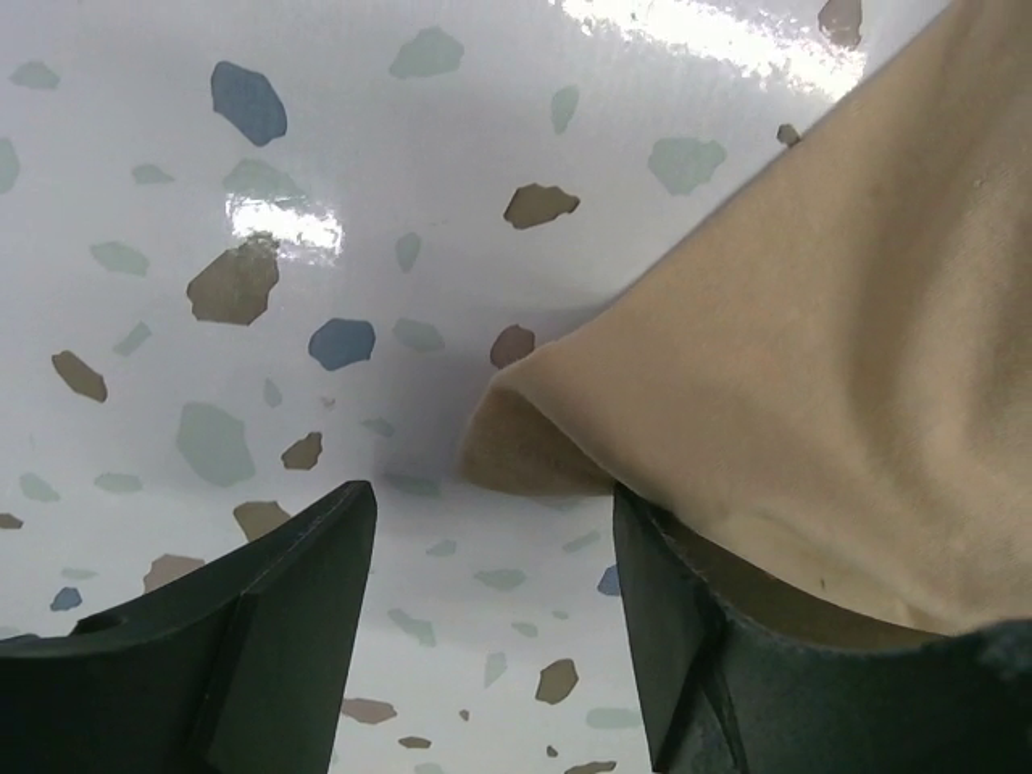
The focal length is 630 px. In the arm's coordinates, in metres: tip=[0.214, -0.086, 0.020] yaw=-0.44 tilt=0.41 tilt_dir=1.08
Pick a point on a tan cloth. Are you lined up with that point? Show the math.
Tan cloth: at (811, 382)
Going straight down, the gripper lands at: (492, 472)
Offset right in the picture ≈ 0.071 m
Offset up in the picture ≈ 0.030 m
Picture right, in the arm's axes = (cos(yaw), sin(yaw)) = (cos(-0.44), sin(-0.44)) = (0.905, -0.426)
Picture up, in the arm's axes = (-sin(yaw), cos(yaw)) = (0.426, 0.905)
Move = offset right * picture right + offset up * picture up = 0.071 * (0.905, -0.426) + 0.030 * (0.426, 0.905) = (0.077, -0.003) m
Goal = tip + move = (0.214, -0.086) + (0.077, -0.003) = (0.291, -0.089) m
Length of the move = sqrt(0.077^2 + (-0.003)^2) = 0.077 m
Lined up (within 0.02 m)? 0.077 >= 0.02, so no
